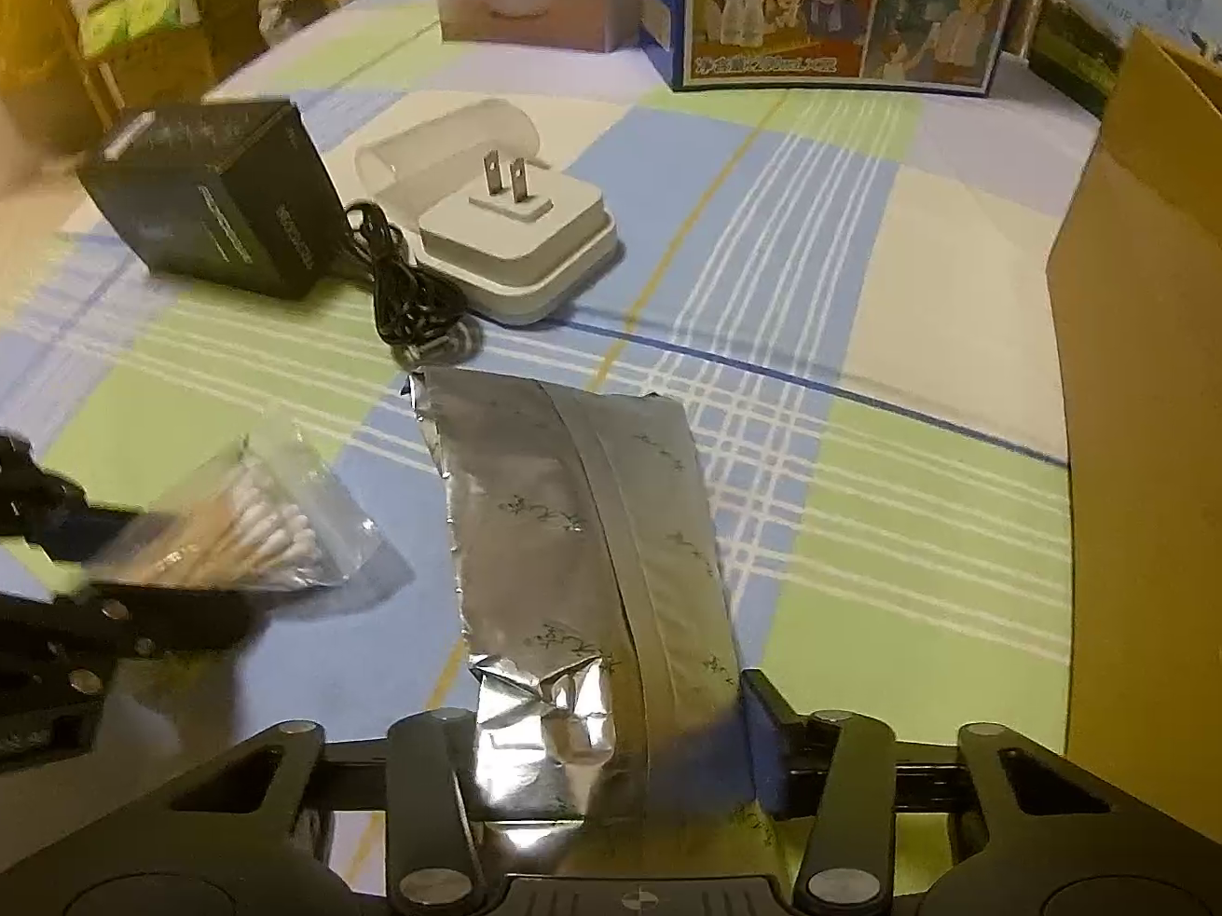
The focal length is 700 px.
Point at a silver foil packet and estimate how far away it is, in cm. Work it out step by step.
Pixel: (581, 524)
Edges: (467, 640), (723, 599)
Size in pixels = √((723 - 467)² + (640 - 599)²) = 259 px
Physical size ≈ 4.9 cm
Depth = focal length · physical size / size in pixels = 700 · 4.9 / 259 = 13.2 cm
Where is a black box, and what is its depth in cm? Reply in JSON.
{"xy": [223, 191], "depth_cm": 20.0}
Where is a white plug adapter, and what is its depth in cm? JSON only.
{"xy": [518, 241], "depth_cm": 22.7}
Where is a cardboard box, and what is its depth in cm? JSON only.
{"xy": [1212, 389], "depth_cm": 11.7}
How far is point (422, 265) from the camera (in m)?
0.242
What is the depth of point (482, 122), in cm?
28.1
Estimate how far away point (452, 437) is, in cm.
13.8
